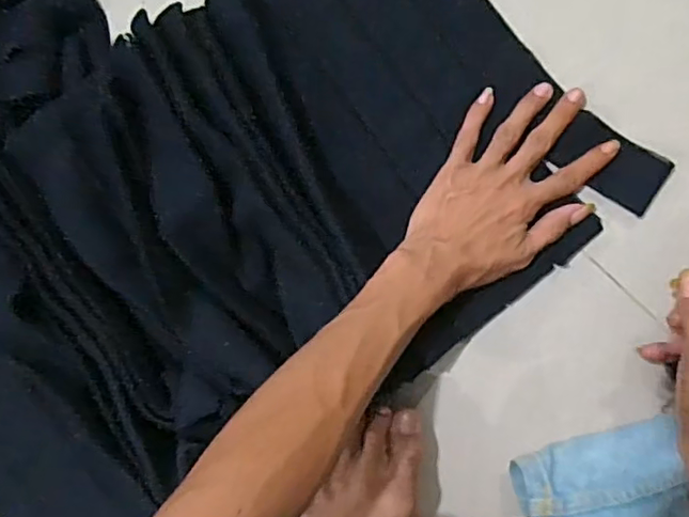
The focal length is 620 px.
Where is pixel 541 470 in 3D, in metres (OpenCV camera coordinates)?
(0.147, 0.157, 0.440)

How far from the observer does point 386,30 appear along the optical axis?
0.50 m

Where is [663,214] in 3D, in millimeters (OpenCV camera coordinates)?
(246, -34, 456)

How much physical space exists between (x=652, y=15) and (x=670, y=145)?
0.10 m

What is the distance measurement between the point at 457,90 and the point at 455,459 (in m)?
0.30

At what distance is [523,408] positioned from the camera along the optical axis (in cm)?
47.9

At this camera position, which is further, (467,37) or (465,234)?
(467,37)

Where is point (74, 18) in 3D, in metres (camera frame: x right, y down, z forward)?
(-0.224, -0.200, 0.546)

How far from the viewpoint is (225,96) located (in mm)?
496

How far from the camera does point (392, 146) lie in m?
0.50

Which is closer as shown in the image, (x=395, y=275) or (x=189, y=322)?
(x=395, y=275)

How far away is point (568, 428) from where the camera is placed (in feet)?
1.54

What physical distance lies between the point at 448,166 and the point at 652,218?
0.530 ft

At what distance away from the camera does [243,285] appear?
49.7 cm

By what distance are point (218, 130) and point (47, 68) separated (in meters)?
0.16

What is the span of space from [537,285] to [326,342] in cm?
18.8

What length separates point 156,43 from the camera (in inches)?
19.66

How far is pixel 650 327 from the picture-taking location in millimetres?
453

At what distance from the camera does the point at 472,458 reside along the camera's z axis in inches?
19.07

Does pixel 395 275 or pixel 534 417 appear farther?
pixel 534 417

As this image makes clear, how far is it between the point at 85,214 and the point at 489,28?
0.35 meters
